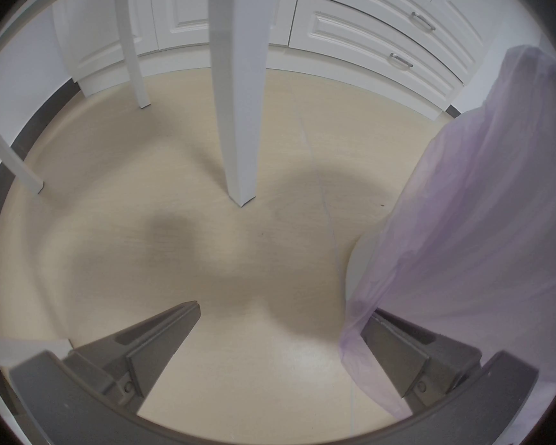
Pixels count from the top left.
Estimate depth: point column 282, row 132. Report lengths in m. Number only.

0.279

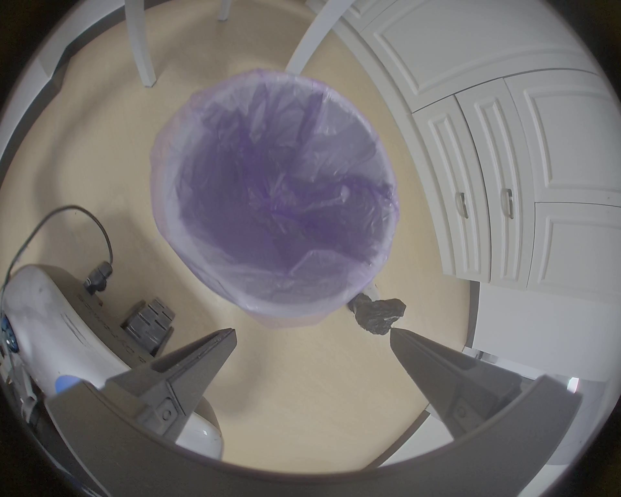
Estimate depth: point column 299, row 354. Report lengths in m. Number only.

0.414

